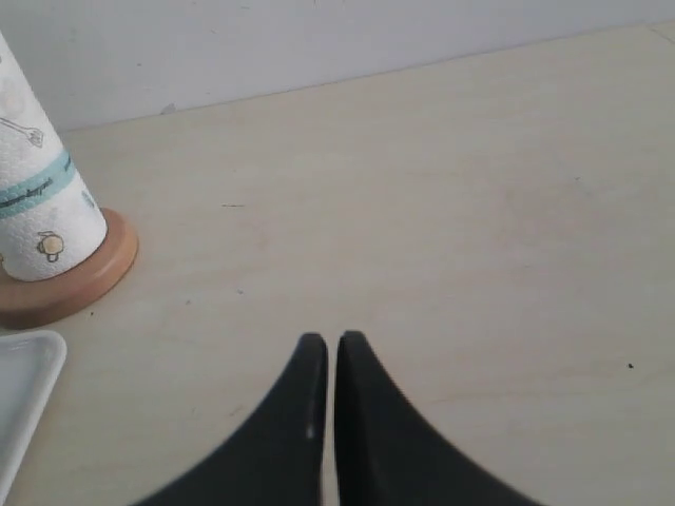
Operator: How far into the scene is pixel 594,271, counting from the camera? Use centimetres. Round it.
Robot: approx. 34 cm
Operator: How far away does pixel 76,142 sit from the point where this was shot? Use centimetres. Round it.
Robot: approx. 66 cm
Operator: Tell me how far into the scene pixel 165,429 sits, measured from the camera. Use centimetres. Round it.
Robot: approx. 30 cm
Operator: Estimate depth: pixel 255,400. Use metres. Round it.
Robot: approx. 0.31 m
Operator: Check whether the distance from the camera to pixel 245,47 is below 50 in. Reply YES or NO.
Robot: YES
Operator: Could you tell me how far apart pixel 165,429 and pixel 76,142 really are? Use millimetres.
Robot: approx. 477 mm
